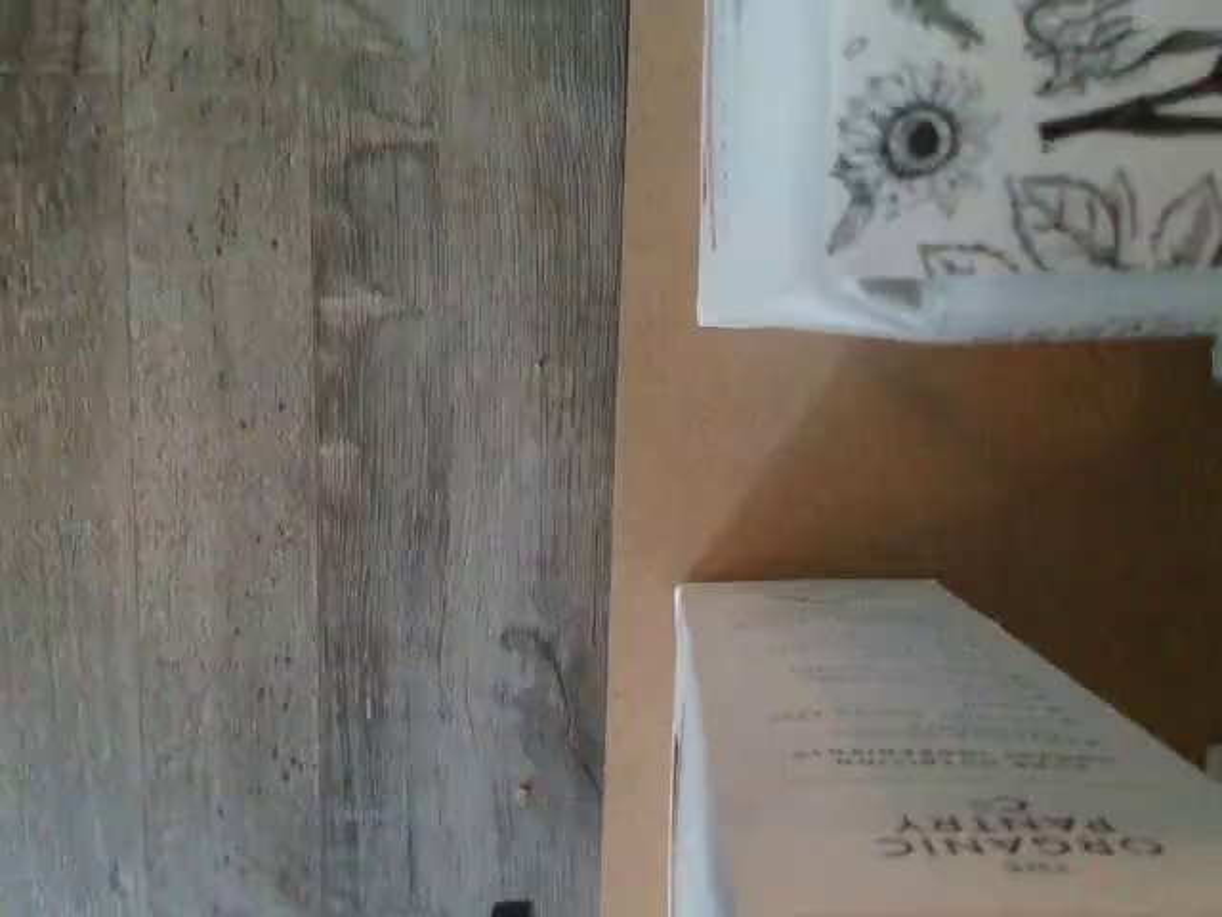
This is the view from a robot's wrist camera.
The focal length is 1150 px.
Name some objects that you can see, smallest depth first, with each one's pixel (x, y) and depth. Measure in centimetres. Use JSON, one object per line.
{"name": "white floral packet", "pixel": [965, 138], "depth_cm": 9.9}
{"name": "white cardboard box", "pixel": [852, 749], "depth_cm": 15.8}

